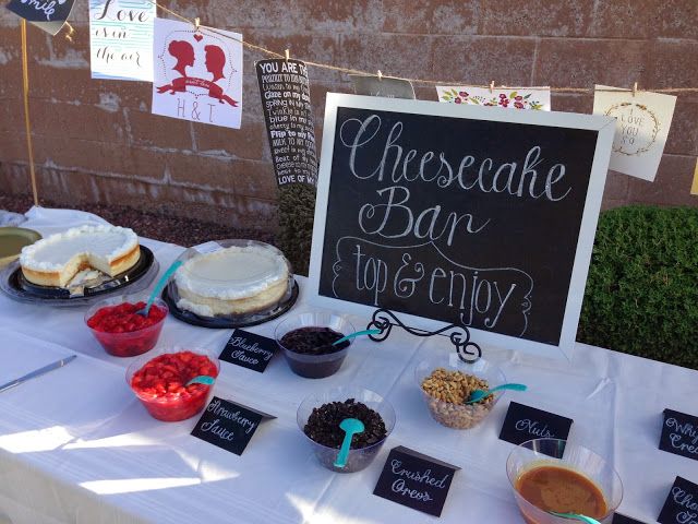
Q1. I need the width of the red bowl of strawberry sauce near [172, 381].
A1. About 12.1 cm.

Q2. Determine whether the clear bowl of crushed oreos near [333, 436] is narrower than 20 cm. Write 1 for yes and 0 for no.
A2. 1

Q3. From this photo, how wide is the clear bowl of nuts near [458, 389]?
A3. About 11.6 cm.

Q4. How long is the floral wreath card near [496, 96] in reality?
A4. About 18.7 cm.

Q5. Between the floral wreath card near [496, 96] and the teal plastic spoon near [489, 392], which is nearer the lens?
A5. The teal plastic spoon.

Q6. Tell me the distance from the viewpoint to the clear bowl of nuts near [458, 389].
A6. About 112.6 cm.

